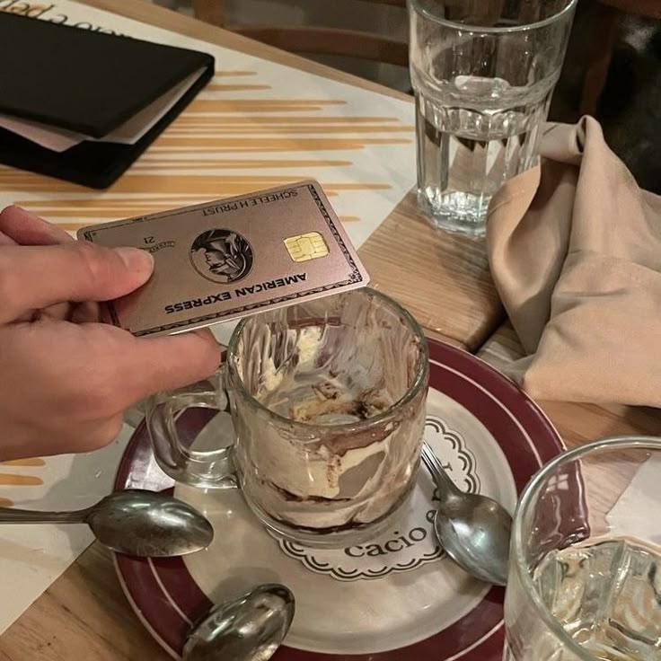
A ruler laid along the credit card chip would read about 1.4 centimeters.
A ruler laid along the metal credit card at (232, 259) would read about 8.5 centimeters.
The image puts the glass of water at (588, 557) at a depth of 46.9 centimeters.
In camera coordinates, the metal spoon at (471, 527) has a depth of 50.5 centimeters.
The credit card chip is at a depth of 50.6 centimeters.
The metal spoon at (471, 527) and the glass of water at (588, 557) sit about 4.9 centimeters from each other.
